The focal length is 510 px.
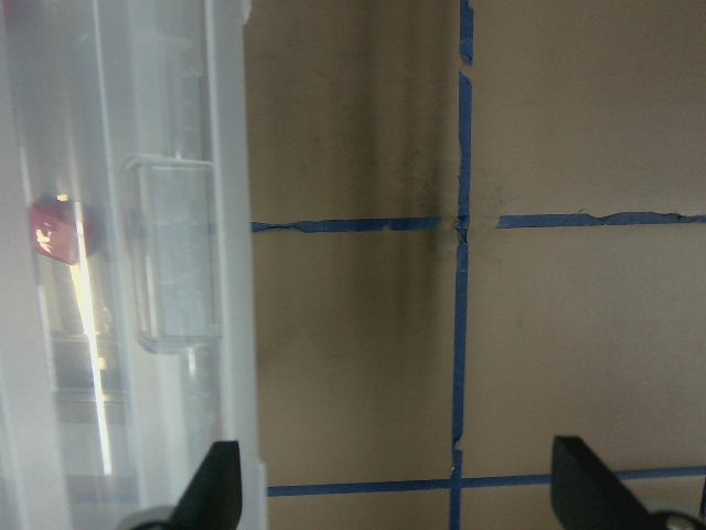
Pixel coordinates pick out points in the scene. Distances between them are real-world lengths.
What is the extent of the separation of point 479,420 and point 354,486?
0.127 metres

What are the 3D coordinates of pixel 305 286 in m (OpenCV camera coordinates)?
(-0.045, 0.020, 0.416)

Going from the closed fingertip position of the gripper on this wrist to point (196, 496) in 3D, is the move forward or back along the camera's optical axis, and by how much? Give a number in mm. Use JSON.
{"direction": "back", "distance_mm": 45}

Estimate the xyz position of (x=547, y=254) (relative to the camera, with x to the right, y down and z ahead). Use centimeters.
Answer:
(15.4, -0.6, 41.9)

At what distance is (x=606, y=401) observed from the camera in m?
0.451

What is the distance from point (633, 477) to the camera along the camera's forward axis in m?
0.470

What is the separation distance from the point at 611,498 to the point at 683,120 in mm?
384

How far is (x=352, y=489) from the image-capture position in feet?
1.509

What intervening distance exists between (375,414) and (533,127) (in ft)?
0.888

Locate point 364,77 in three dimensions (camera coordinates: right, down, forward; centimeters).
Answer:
(0.4, -13.8, 38.2)

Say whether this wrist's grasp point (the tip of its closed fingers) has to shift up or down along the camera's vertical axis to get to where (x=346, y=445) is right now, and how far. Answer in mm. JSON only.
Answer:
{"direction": "down", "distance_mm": 102}

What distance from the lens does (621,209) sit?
41.2 cm

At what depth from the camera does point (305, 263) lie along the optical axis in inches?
16.21

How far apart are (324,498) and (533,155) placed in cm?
34.6

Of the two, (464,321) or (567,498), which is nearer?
(567,498)

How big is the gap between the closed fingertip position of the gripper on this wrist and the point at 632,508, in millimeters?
70

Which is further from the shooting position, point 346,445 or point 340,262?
point 346,445

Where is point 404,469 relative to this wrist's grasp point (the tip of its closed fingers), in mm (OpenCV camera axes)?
(29, 127, 298)

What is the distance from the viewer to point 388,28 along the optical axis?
0.375m

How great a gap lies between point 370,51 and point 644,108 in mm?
218

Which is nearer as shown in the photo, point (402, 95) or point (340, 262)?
point (402, 95)

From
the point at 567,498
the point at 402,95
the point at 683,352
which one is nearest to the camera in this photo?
the point at 567,498

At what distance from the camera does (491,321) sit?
0.430 m

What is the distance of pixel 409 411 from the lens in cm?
44.5

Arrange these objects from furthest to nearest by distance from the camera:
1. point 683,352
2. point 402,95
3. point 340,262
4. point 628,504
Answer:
1. point 683,352
2. point 340,262
3. point 402,95
4. point 628,504

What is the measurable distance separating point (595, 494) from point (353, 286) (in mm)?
307

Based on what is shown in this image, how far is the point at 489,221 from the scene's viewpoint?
410 mm
